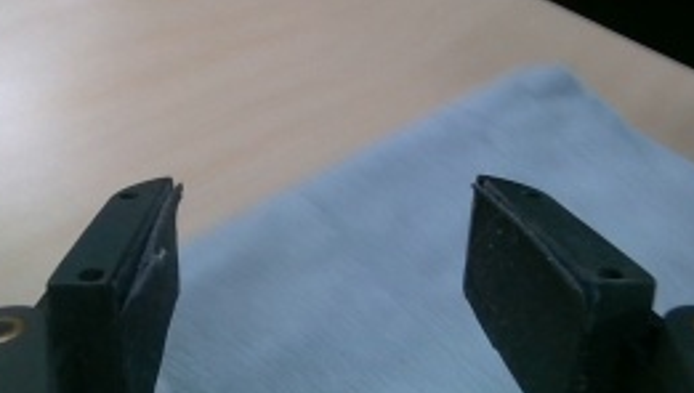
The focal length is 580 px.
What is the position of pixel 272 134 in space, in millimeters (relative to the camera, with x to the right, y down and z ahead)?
(-44, -37, 338)

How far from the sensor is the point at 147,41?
0.374 metres

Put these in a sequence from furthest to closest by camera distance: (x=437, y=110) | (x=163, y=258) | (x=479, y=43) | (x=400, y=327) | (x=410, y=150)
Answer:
1. (x=479, y=43)
2. (x=437, y=110)
3. (x=410, y=150)
4. (x=400, y=327)
5. (x=163, y=258)

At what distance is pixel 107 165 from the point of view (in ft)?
0.921

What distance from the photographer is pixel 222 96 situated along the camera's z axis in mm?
350

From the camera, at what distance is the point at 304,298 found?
0.247 metres

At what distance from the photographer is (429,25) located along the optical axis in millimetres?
509

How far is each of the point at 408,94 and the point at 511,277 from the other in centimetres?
33.3

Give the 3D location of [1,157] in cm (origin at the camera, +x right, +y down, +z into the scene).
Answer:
(-17.0, -1.9, 26.4)

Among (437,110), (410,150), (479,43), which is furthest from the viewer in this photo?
(479,43)

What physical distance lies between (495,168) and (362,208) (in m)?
0.099

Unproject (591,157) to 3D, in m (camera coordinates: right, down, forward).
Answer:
(0.152, -0.025, 0.386)

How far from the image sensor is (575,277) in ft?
0.252

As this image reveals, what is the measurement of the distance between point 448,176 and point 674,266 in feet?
0.411

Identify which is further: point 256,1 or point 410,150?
point 256,1

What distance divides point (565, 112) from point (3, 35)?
37.4cm

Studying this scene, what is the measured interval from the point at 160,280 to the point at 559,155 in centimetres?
33.9

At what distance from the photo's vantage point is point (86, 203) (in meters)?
0.260

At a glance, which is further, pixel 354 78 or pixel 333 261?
pixel 354 78

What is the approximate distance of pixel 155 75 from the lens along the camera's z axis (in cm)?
34.8

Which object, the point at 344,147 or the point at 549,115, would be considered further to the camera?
the point at 549,115

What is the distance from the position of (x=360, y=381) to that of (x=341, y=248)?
0.067m

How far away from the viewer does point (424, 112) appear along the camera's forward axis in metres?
0.401
